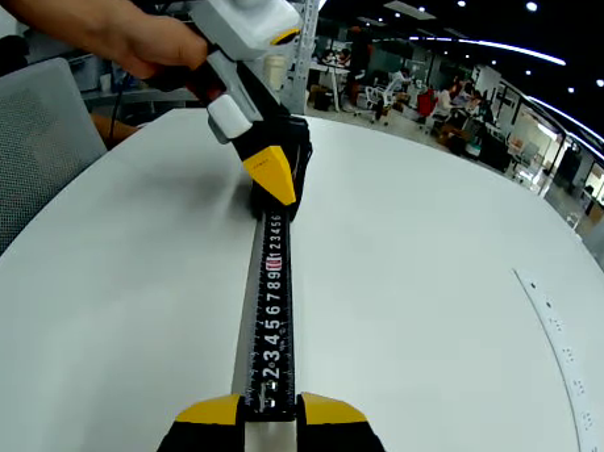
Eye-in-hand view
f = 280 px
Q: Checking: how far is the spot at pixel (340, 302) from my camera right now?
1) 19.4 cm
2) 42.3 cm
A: 1
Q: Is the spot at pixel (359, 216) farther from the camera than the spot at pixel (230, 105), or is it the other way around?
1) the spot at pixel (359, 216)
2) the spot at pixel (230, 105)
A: 1
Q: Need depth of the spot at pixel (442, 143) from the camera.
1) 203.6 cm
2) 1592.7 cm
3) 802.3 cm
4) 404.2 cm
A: 4
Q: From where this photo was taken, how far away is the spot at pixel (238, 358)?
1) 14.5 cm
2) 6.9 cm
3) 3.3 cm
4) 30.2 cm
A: 1
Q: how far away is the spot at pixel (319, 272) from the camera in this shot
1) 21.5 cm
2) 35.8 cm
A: 1
